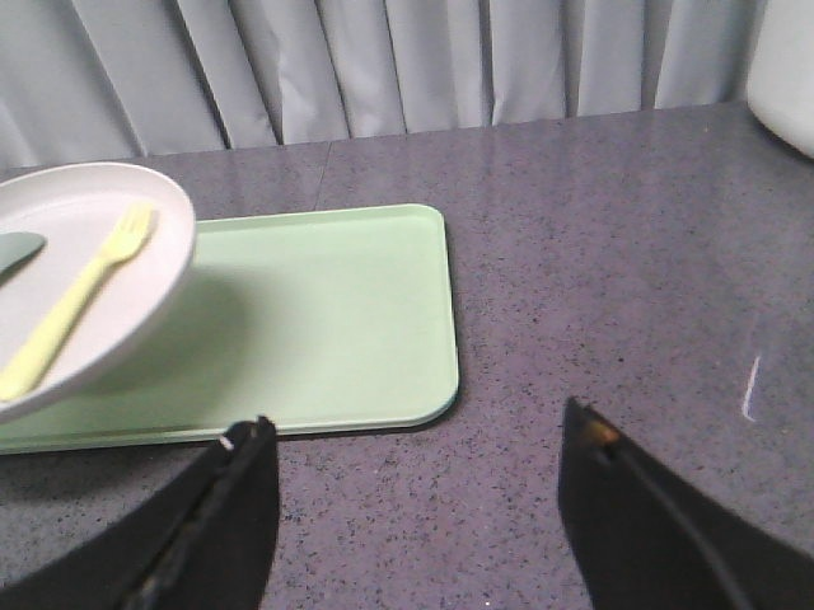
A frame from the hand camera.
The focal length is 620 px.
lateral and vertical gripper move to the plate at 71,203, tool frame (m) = 0.255 left, 0.035 down
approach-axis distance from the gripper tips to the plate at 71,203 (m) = 0.368
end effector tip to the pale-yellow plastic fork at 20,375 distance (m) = 0.318
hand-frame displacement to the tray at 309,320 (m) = 0.076 left, 0.117 down, 0.337 forward
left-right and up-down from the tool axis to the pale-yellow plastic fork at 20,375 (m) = 0.216 left, 0.096 down
